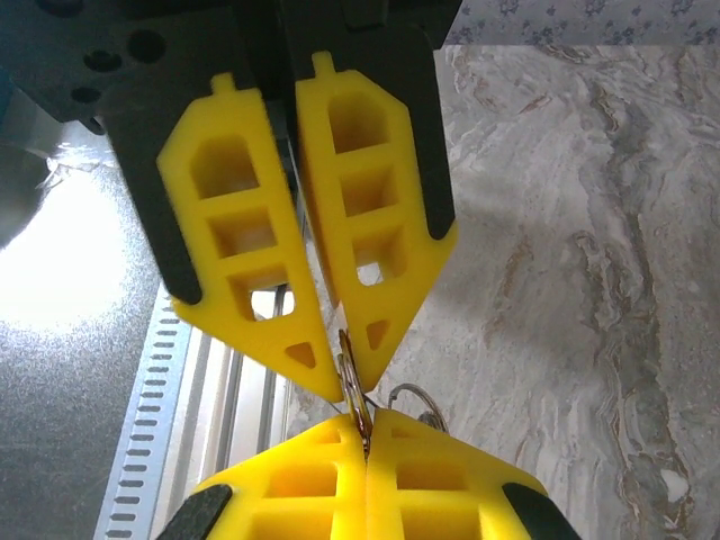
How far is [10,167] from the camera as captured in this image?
1.566 ft

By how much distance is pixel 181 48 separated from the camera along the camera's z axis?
76 millimetres

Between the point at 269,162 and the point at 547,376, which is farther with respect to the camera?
the point at 547,376

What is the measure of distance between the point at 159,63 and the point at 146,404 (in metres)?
0.344

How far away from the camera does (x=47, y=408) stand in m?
0.353

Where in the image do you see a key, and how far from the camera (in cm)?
(351,377), 8.7 cm

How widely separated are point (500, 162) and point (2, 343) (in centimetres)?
50.8

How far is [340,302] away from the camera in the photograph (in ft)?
0.289

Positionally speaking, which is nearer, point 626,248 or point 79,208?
point 626,248

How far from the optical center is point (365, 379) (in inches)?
3.53

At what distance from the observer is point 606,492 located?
1.045ft

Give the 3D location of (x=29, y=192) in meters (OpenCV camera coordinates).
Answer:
(-0.351, -0.082, 0.460)

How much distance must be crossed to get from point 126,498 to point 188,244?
33.0cm

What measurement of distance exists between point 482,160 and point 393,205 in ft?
1.395

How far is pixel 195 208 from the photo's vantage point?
77 mm

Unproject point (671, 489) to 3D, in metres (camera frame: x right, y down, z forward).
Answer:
(0.227, 0.161, 0.319)

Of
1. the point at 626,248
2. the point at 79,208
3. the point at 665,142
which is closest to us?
the point at 626,248

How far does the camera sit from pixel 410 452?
7.3 cm
